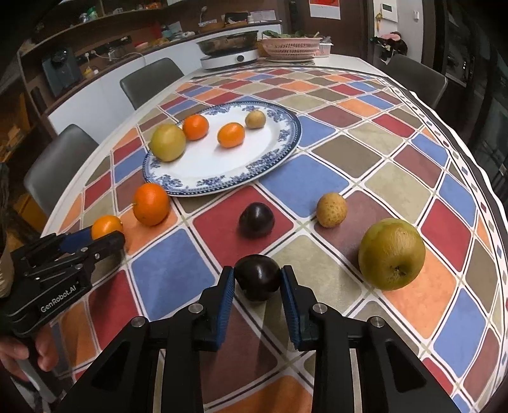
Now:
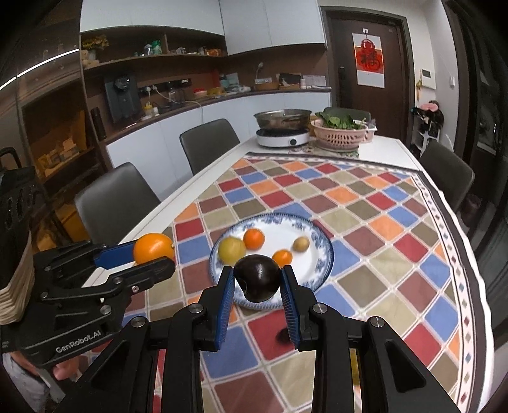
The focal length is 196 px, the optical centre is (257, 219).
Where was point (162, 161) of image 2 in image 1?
[107, 116]
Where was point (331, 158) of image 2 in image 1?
[284, 66]
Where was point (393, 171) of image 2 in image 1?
[355, 74]
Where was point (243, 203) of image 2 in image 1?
[186, 110]
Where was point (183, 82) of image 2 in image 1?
[123, 40]
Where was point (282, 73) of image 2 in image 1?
[228, 13]
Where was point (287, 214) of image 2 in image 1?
[236, 102]
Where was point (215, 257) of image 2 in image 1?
[150, 158]
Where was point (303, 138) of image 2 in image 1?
[251, 55]
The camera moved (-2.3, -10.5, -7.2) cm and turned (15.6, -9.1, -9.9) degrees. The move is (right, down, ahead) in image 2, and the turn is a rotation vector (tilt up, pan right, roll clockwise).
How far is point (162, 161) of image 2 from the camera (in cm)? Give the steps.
Match in image 1: (107, 116)
Lens distortion: too large to triangulate
Depth ≈ 107.9 cm
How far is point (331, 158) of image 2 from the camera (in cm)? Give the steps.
Match in image 1: (284, 66)
Lens distortion: too large to triangulate
Depth ≈ 67.1 cm
